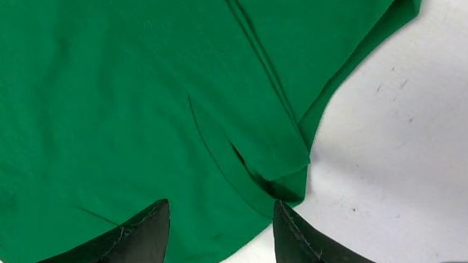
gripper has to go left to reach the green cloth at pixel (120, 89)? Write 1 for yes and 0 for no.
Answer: 1
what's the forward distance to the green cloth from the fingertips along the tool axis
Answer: 4.1 inches
